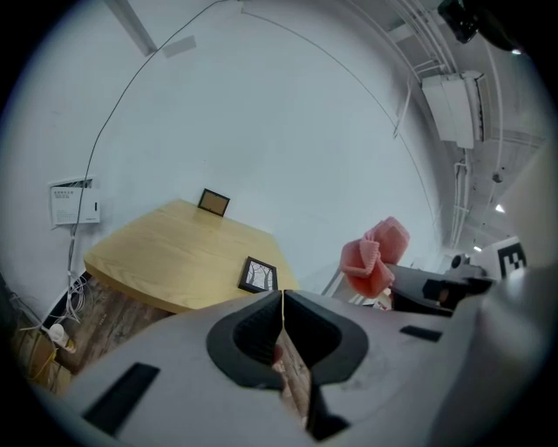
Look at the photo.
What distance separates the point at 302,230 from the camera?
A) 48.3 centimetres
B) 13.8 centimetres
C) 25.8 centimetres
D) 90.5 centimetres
D
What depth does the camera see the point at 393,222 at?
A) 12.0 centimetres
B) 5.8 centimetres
A
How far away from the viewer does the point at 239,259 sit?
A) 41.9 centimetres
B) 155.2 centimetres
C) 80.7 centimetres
A
